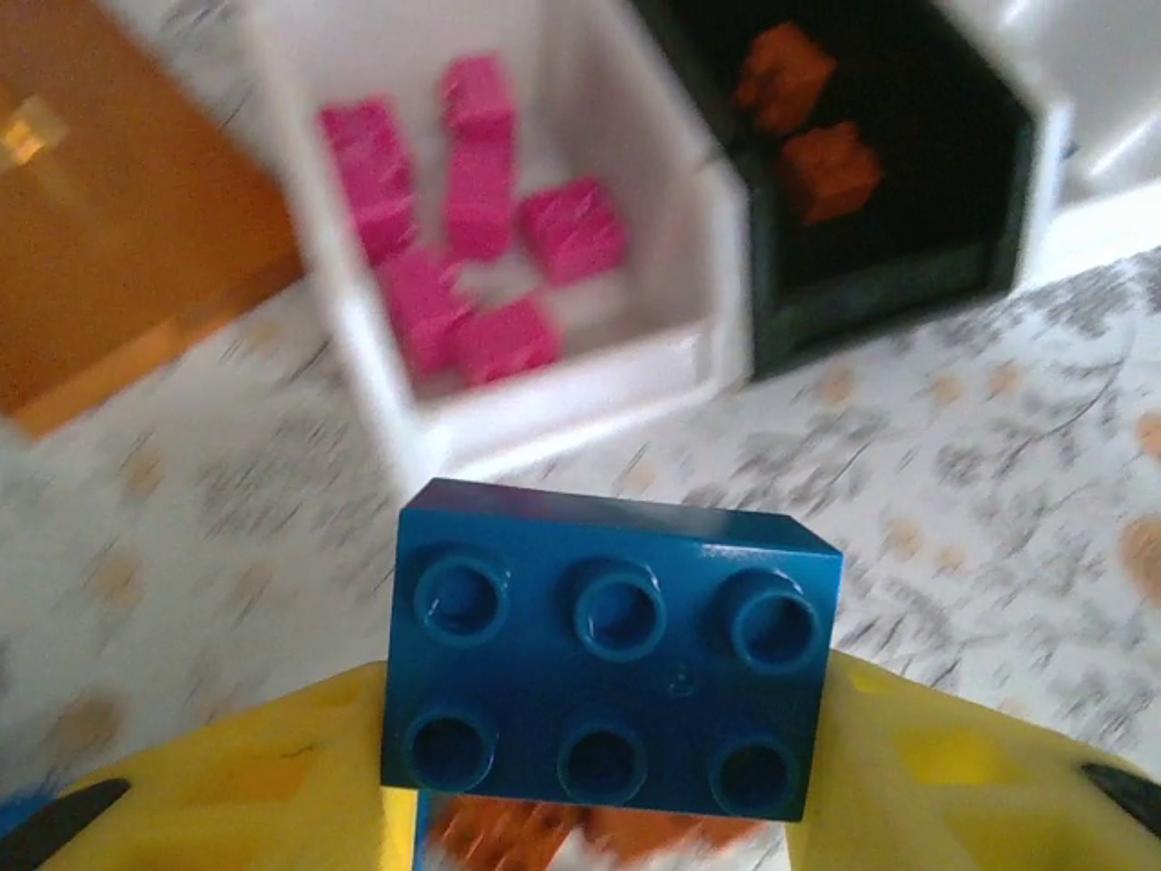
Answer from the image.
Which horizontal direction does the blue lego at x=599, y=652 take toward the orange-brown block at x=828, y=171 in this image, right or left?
right
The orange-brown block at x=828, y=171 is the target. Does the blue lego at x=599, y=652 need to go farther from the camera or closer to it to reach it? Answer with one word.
farther
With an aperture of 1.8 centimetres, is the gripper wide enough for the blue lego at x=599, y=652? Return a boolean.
false
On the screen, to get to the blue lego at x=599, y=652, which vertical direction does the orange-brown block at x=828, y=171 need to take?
down
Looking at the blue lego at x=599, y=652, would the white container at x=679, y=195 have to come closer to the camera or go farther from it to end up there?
closer
